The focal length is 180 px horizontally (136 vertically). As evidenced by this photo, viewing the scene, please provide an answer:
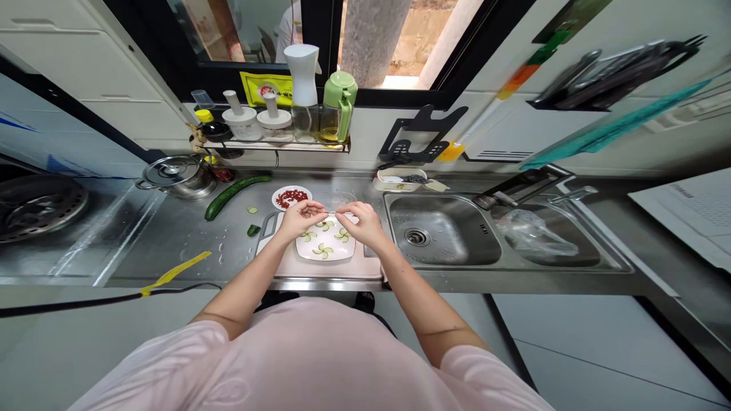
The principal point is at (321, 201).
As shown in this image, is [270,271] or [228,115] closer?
[270,271]

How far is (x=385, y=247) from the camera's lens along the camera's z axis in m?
0.336

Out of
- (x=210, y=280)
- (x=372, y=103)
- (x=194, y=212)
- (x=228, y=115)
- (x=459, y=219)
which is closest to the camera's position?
(x=228, y=115)

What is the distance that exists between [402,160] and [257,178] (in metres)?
0.533

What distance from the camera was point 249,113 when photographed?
41.7 centimetres

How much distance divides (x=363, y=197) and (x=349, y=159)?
0.677ft

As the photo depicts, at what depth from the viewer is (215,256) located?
1.817 ft

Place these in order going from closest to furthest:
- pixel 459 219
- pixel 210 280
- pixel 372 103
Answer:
pixel 372 103, pixel 210 280, pixel 459 219

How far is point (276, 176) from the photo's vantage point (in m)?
0.760

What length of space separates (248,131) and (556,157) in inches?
37.66

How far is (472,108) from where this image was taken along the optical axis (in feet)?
1.503

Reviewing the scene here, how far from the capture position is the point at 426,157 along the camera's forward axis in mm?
572

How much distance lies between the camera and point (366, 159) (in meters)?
0.687

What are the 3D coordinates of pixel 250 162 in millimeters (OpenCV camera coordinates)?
(-268, -196, 683)

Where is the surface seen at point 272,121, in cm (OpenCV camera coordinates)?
(-11.0, -24.0, 40.8)

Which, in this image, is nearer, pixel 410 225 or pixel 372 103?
pixel 372 103

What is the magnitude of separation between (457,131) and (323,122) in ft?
1.310

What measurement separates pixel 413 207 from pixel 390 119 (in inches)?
20.50

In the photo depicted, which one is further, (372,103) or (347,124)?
(372,103)

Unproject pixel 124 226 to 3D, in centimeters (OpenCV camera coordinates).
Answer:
(-65.8, 11.1, 60.7)

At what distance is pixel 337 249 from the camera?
1.803ft

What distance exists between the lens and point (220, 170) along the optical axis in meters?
0.658

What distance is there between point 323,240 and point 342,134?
39.9cm
